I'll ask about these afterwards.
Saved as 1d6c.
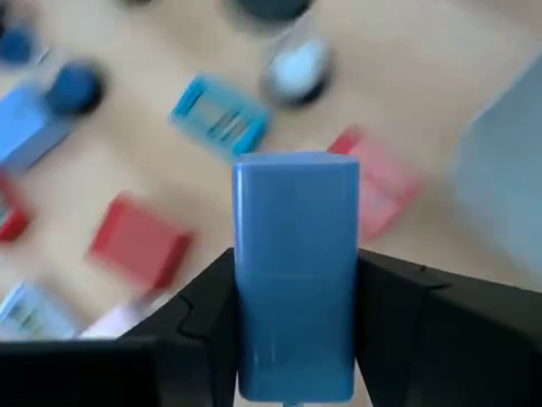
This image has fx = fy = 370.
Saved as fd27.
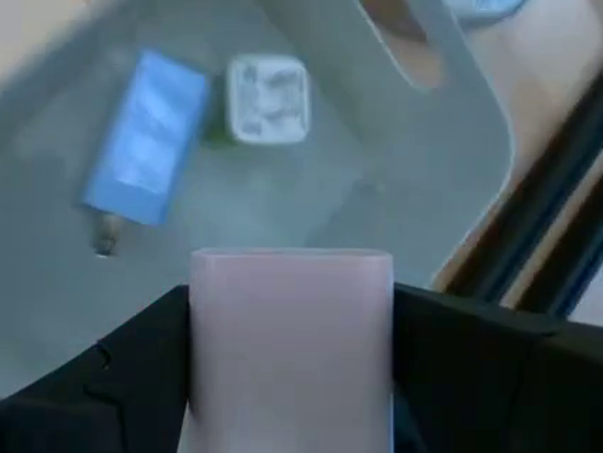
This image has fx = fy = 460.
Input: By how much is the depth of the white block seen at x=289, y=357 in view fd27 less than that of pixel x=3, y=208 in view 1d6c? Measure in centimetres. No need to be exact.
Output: 19
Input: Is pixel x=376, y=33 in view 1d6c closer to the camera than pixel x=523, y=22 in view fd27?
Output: yes
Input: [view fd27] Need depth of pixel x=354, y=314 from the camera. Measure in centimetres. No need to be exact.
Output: 8
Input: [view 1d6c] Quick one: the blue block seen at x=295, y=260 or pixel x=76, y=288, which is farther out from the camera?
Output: pixel x=76, y=288
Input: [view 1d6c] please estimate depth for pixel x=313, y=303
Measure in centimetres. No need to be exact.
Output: 8
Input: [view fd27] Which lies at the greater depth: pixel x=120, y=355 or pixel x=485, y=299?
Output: pixel x=485, y=299
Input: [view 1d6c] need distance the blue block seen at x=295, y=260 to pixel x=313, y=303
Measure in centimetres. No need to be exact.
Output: 1
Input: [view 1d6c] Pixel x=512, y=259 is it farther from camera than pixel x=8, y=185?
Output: no
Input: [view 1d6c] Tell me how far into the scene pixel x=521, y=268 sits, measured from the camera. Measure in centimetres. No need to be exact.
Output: 22
